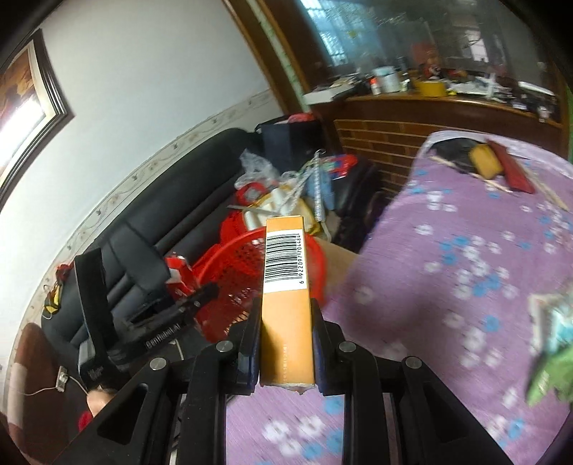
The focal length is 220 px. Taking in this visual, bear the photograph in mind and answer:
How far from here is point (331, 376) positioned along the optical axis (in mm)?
66

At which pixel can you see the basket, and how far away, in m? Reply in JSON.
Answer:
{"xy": [233, 264], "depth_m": 0.382}

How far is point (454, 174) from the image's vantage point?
316 mm

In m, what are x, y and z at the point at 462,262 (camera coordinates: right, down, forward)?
(0.232, 0.019, 0.214)

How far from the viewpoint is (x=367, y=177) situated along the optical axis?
2.978 ft

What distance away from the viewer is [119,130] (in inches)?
33.56

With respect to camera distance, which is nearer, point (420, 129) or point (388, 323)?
point (388, 323)

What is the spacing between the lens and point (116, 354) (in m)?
0.120

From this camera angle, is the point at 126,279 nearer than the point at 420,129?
No

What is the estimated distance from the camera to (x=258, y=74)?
119.0 cm

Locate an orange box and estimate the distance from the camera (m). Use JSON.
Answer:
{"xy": [287, 304], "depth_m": 0.101}

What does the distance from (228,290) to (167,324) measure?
217 millimetres

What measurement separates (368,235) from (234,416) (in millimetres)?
920

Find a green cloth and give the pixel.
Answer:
(552,376)

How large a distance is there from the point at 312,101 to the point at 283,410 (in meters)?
1.170

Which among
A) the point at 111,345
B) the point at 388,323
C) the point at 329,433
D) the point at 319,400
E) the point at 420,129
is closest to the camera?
the point at 111,345

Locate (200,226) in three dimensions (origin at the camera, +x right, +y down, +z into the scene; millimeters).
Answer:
(-409, -102, 1041)

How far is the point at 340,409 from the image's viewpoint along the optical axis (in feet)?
0.555

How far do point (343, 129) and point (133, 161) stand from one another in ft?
3.800

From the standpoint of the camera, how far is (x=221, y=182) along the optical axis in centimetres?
108.2
